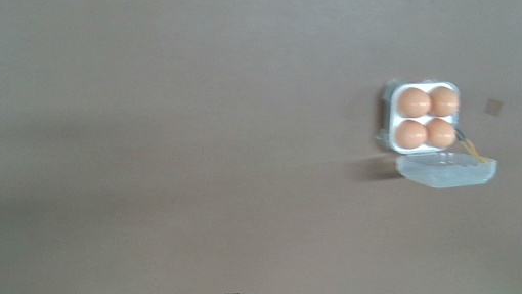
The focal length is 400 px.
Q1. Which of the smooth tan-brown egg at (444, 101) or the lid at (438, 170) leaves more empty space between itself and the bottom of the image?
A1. the smooth tan-brown egg

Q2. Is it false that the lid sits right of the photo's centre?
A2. no

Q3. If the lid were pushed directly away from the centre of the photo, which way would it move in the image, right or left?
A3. right

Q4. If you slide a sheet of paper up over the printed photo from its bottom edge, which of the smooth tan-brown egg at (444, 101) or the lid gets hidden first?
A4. the lid

